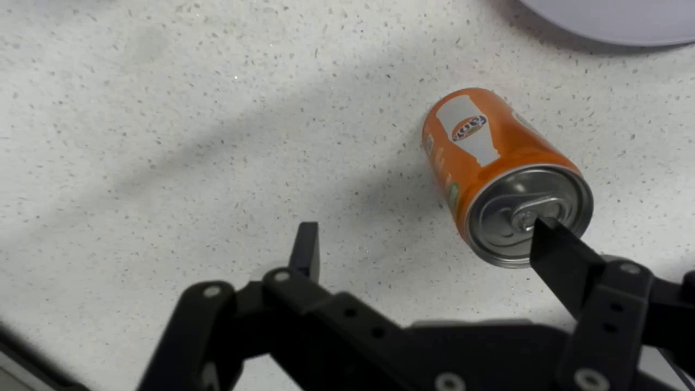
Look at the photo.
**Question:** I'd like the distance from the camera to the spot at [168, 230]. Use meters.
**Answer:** approximately 0.296 meters

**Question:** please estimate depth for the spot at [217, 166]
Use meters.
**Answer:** approximately 0.270 meters

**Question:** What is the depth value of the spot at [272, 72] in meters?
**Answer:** approximately 0.239 meters

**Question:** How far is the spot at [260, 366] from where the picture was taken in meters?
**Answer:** approximately 0.380 meters

